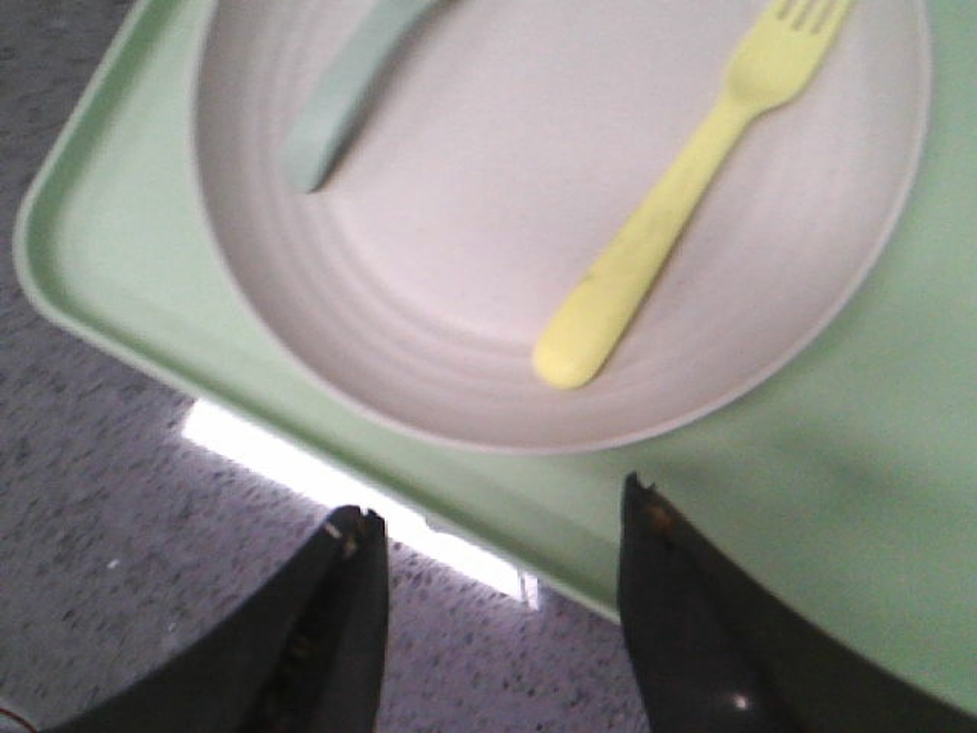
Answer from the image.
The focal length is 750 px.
how far in front of the tool tip is the plate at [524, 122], along the approach
Use centimetres. Reply in plain English.
Answer:
17.3 cm or so.
What direction, left or right, puts the gripper in line with the tray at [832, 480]? Reply in plain English.
Answer:
Right.
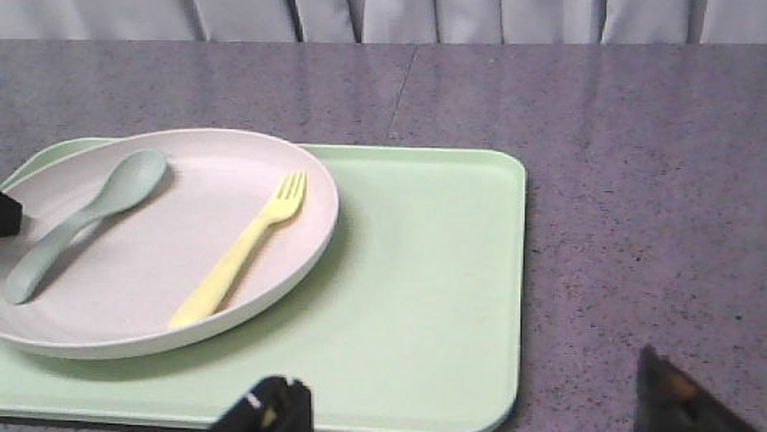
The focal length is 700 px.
how far in front of the tool tip is the plate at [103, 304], along the approach
Use centimetres. Reply in plain English.
Answer:
27.4 cm or so.
What direction, left or right, puts the gripper in line with the plate? Reply in plain English.
Answer:
Left.
